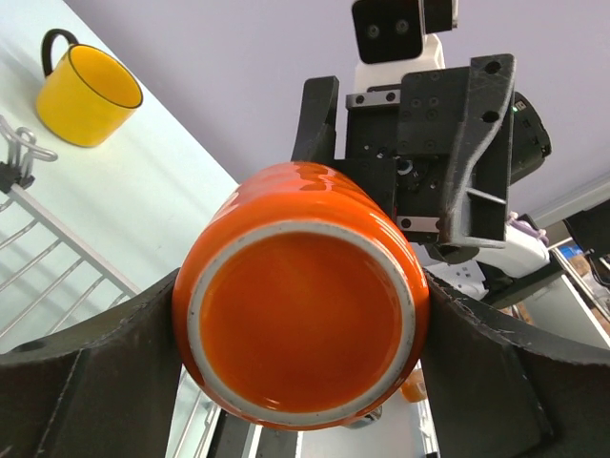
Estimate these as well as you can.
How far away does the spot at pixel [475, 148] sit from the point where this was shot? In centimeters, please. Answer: 16.7 cm.
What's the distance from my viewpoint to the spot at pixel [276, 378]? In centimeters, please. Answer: Estimated at 12.6 cm.
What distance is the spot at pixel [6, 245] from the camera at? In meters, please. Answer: Depth: 0.327 m.
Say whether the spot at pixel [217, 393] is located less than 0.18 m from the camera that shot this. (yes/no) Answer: yes
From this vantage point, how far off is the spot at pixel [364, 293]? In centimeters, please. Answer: 11.9 cm, roughly.
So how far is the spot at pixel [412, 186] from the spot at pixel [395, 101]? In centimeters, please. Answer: Close to 5.4 cm.
